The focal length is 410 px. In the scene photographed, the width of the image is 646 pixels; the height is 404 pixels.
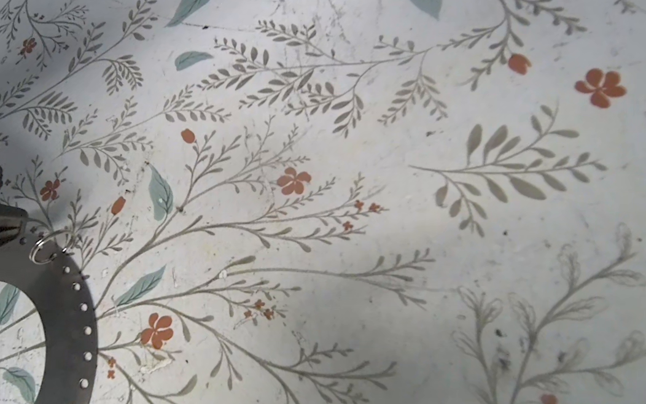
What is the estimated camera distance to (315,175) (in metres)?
0.197

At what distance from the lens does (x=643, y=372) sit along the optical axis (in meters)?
0.155

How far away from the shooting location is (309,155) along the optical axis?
7.96 inches

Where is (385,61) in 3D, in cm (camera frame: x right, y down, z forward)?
(2.7, -6.2, 21.9)

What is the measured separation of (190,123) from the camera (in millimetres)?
218

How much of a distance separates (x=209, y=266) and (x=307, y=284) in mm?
46

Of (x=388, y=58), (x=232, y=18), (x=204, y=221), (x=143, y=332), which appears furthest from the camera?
(x=232, y=18)

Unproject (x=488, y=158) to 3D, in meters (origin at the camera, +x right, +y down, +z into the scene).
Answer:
(0.066, -0.015, 0.193)

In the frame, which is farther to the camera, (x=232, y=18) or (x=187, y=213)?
(x=232, y=18)

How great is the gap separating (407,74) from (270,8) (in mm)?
87

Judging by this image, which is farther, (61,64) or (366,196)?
(61,64)

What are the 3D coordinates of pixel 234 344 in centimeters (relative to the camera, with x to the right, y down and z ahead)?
(-3.8, 5.7, 16.8)

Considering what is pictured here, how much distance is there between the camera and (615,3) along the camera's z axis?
217 mm

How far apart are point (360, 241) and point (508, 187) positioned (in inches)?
2.40

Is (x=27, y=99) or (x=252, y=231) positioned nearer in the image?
(x=252, y=231)

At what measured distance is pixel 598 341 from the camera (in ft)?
0.525

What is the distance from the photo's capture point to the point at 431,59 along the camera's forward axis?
0.710ft

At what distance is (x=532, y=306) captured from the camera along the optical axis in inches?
6.56

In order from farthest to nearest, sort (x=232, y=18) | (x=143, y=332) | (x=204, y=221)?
(x=232, y=18), (x=204, y=221), (x=143, y=332)

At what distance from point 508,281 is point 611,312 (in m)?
0.032

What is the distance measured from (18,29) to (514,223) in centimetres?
32.1

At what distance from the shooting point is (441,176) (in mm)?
191

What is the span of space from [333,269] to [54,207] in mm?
155
